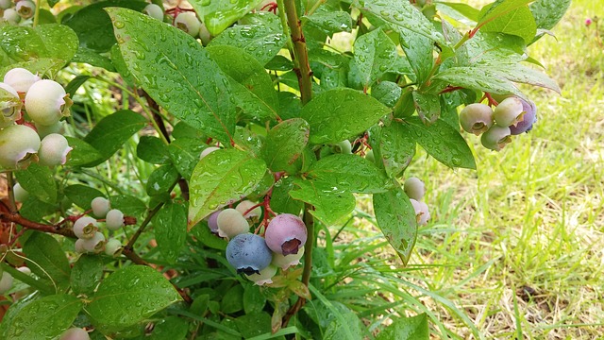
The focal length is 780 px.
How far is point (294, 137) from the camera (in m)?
0.247
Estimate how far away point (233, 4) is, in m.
0.208
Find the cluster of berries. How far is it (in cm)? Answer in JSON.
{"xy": [257, 246], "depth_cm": 25.6}
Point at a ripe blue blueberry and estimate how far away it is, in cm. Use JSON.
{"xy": [248, 253], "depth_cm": 25.6}
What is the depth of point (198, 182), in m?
0.227
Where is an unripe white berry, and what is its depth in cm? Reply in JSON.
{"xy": [47, 102], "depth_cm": 23.8}
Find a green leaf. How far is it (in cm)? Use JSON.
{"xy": [176, 73], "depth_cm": 24.1}
